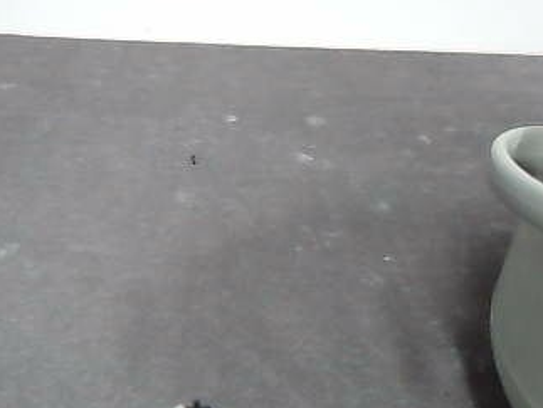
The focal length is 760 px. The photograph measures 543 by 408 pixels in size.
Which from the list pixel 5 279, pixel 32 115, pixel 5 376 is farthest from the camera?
pixel 32 115

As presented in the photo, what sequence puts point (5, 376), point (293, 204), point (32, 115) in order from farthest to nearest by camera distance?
point (32, 115), point (293, 204), point (5, 376)

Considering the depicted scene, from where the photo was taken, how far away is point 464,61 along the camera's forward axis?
752mm

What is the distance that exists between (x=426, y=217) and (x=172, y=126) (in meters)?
0.20

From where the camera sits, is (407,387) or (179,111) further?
(179,111)

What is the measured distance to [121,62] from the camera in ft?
2.24

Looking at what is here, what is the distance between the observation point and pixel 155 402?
302 mm

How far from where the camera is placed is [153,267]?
0.39 metres

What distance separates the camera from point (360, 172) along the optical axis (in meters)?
0.52

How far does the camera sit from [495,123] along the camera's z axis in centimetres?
61.6

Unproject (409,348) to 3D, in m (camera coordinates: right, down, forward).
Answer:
(0.063, 0.066, 0.351)

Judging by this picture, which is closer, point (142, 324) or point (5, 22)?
point (142, 324)

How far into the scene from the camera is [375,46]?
2.505 feet

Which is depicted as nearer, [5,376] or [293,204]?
[5,376]

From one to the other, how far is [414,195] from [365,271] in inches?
4.00

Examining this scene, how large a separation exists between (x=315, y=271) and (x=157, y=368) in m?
0.12

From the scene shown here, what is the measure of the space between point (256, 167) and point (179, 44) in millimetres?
274

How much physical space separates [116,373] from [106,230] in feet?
0.40

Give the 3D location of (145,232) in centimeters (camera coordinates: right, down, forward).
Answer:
(-7.1, 1.6, 42.4)

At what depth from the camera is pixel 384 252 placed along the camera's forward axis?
426mm

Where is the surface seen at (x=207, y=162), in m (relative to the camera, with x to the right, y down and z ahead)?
(-0.043, -0.028, 0.514)

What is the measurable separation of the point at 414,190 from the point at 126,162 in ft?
0.61

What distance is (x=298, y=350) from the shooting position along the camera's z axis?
0.34 meters
